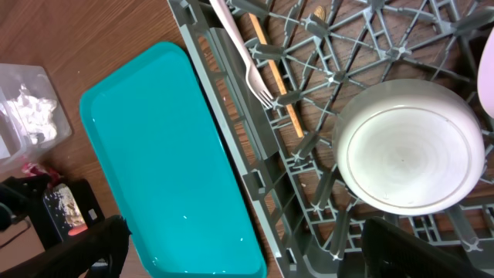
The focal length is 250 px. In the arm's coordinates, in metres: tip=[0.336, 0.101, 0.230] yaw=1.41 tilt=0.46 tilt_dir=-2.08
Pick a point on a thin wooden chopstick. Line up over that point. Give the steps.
Thin wooden chopstick: pixel (255, 19)
Going straight down, the gripper lands at: (329, 119)
Error right in the image ~ -0.086 m
Error up in the image ~ 0.111 m
Image right, in the arm's axes = (cos(yaw), sin(yaw)) = (cos(1.41), sin(1.41)) = (0.160, 0.987)
Image up, in the arm's axes = (-sin(yaw), cos(yaw)) = (-0.987, 0.160)
Move = error right * image right + error up * image up = -0.086 * (0.160, 0.987) + 0.111 * (-0.987, 0.160) = (-0.123, -0.067) m
Goal = tip + move = (0.336, 0.101) + (-0.123, -0.067) = (0.213, 0.034) m
Distance to move = sqrt((-0.123)**2 + (-0.067)**2) = 0.140 m
Lined up before moving (within 0.02 m)? 0.140 >= 0.02, so no
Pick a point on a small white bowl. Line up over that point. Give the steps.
Small white bowl: pixel (409, 142)
Going straight down, the gripper lands at: (329, 119)
Error right in the image ~ 0.070 m
Error up in the image ~ 0.006 m (as if seen from straight overhead; perspective puts the point's pixel below the landing spot)
Image right, in the arm's axes = (cos(yaw), sin(yaw)) = (cos(1.41), sin(1.41)) = (0.160, 0.987)
Image up, in the arm's axes = (-sin(yaw), cos(yaw)) = (-0.987, 0.160)
Move = error right * image right + error up * image up = 0.070 * (0.160, 0.987) + 0.006 * (-0.987, 0.160) = (0.005, 0.070) m
Goal = tip + move = (0.336, 0.101) + (0.005, 0.070) = (0.341, 0.171) m
Distance to move = sqrt(0.005**2 + 0.070**2) = 0.070 m
Lined up before moving (within 0.02 m)? 0.070 >= 0.02, so no
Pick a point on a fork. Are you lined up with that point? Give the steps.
Fork: pixel (256, 84)
Going straight down, the gripper lands at: (329, 119)
Error right in the image ~ -0.085 m
Error up in the image ~ 0.039 m
Image right, in the arm's axes = (cos(yaw), sin(yaw)) = (cos(1.41), sin(1.41)) = (0.160, 0.987)
Image up, in the arm's axes = (-sin(yaw), cos(yaw)) = (-0.987, 0.160)
Move = error right * image right + error up * image up = -0.085 * (0.160, 0.987) + 0.039 * (-0.987, 0.160) = (-0.052, -0.078) m
Goal = tip + move = (0.336, 0.101) + (-0.052, -0.078) = (0.284, 0.023) m
Distance to move = sqrt((-0.052)**2 + (-0.078)**2) = 0.094 m
Lined up (within 0.02 m)? 0.094 >= 0.02, so no
